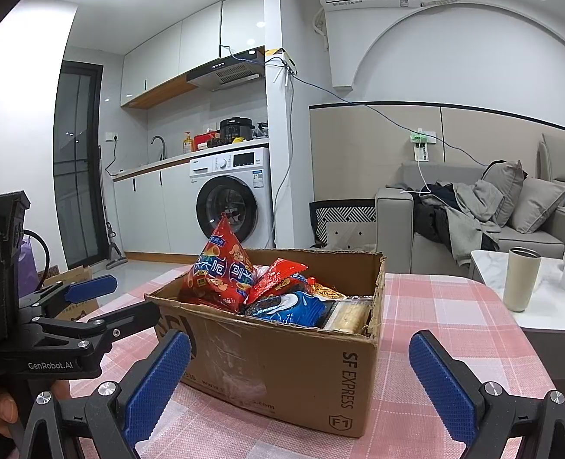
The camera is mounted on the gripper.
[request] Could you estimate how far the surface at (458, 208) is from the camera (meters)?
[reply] 1.215
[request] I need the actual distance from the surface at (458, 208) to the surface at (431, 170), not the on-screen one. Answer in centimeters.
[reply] 54.0
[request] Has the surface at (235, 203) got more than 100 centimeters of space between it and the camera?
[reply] yes
